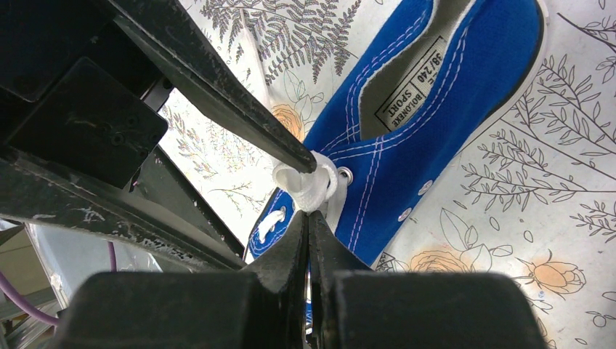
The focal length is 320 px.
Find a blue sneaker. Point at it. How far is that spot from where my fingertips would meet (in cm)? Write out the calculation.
Where the fingertips would meet: pixel (309, 216), depth ≈ 14.9 cm
Blue sneaker: pixel (445, 65), depth ≈ 10.3 cm
Forward = object depth − fingertip depth = 10.3 − 14.9 = -4.6 cm
Right of the fingertips ≈ 4.5 cm
Down from the fingertips ≈ -5.6 cm
Straight-line distance = √(forward² + right² + down²) = √((-4.6)² + 4.5² + (-5.6)²) = 8.5 cm
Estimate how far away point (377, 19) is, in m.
0.182
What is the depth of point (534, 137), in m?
0.147
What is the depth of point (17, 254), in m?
2.266
